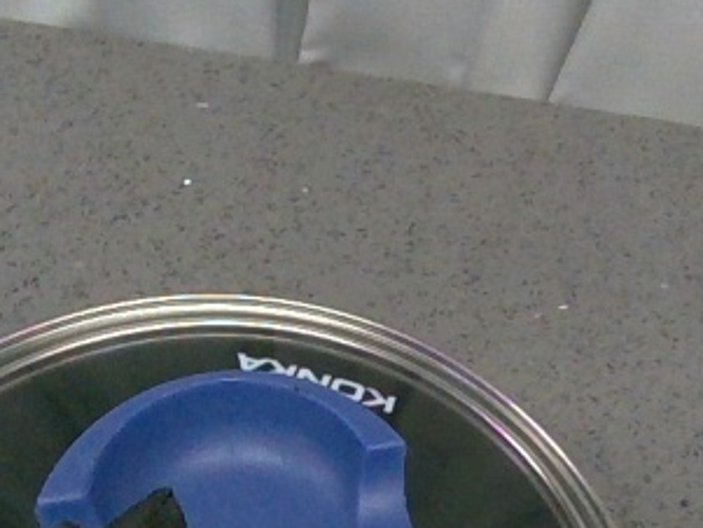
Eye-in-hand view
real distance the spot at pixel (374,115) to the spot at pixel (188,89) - 8 centimeters
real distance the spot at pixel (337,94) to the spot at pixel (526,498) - 28 centimeters
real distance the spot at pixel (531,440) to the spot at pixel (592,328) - 17 centimeters
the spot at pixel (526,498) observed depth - 21 centimeters
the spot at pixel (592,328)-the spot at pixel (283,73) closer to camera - the spot at pixel (592,328)
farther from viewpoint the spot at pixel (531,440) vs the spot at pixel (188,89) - the spot at pixel (188,89)
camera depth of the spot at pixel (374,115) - 44 centimeters
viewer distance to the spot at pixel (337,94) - 45 centimeters
